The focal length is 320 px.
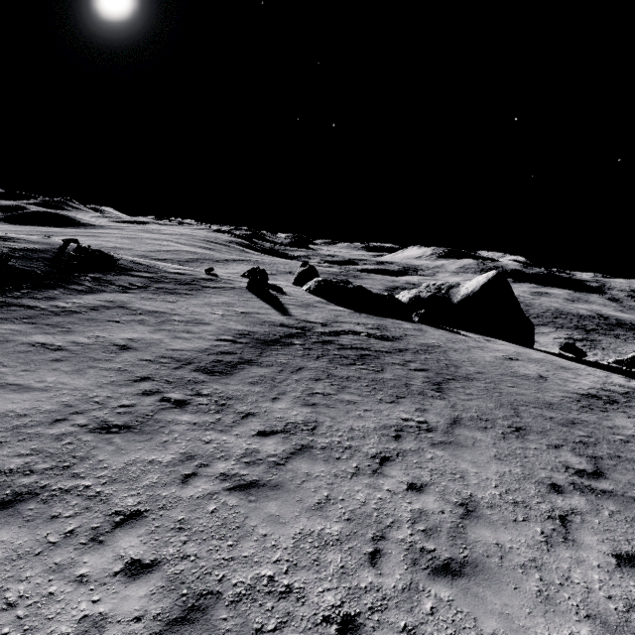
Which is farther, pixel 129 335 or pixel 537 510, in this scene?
pixel 129 335

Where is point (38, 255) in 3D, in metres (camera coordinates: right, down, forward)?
(-20.19, -4.48, 22.95)

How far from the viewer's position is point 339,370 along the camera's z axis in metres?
13.8

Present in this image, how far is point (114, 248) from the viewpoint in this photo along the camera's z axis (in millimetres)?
78000

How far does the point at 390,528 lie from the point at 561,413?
34.3 ft

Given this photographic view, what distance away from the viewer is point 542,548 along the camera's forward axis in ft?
21.1

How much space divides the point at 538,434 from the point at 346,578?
29.7 feet

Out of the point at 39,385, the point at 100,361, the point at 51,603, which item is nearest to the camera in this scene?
the point at 51,603

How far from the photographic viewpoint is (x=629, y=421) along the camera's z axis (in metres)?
13.0

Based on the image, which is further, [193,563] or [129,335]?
[129,335]

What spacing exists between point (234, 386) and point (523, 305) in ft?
263

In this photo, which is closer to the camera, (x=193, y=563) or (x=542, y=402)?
(x=193, y=563)

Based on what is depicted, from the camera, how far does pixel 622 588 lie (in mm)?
5809

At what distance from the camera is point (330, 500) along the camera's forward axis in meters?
6.87

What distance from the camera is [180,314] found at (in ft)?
59.1

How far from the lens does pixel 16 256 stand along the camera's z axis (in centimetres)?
2155

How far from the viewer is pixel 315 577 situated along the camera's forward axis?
5242mm

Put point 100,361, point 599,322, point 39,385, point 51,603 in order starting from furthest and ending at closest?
1. point 599,322
2. point 100,361
3. point 39,385
4. point 51,603

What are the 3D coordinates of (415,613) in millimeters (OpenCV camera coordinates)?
(1516, 4595, 4926)

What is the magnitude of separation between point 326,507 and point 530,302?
88.7m

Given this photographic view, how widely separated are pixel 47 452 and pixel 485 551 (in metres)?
9.47

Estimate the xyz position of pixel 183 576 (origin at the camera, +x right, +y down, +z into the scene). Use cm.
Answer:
(-211, 407, 498)

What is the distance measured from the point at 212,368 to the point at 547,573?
35.7 feet
